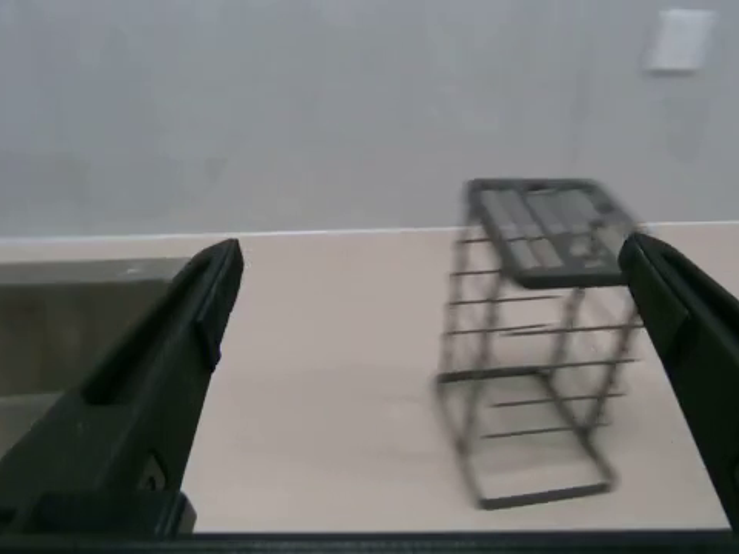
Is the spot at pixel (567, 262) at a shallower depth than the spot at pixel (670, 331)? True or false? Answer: false
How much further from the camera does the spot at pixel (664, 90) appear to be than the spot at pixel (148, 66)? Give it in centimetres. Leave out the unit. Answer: 11.1
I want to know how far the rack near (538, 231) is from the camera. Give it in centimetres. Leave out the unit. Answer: 32.2
